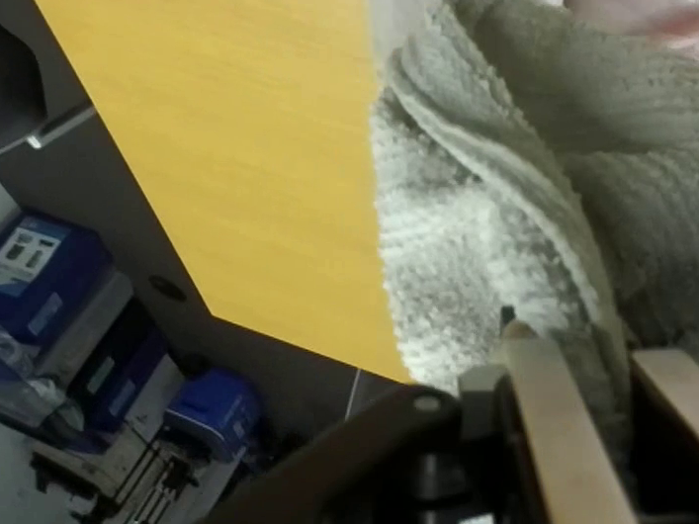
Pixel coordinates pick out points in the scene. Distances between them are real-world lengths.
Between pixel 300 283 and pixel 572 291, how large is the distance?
73.3cm

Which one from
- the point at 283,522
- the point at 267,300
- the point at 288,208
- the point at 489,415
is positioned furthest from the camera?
the point at 267,300

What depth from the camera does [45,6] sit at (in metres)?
0.64

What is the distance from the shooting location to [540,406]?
0.11 meters

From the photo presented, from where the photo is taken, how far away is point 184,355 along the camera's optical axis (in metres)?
4.46

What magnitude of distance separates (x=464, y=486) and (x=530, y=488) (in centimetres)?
2.9

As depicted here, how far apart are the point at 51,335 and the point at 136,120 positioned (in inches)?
120.35

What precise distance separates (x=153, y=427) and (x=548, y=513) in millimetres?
4499

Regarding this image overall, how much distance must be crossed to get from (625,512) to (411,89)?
3.67 inches

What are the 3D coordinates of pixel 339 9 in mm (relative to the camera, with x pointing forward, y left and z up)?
(481, 6, 167)

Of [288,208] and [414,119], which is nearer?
[414,119]

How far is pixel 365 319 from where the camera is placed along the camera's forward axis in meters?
0.85

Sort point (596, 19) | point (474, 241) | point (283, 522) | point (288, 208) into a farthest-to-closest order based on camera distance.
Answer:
point (288, 208) > point (596, 19) > point (474, 241) > point (283, 522)

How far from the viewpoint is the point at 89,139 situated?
114.16 inches

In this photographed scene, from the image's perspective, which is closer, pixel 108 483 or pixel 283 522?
pixel 283 522

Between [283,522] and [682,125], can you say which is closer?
[283,522]

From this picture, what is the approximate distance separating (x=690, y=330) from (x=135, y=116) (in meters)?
0.66

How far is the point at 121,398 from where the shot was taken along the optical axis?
406.6 centimetres

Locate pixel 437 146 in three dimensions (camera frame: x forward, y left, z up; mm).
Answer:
(146, -18, 23)

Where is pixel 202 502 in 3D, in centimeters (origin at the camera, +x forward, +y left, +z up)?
(467.0, 90.4, -150.1)

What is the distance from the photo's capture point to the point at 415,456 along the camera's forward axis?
4.25 inches

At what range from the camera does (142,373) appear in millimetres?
4168

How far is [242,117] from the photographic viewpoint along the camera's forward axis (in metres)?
0.63
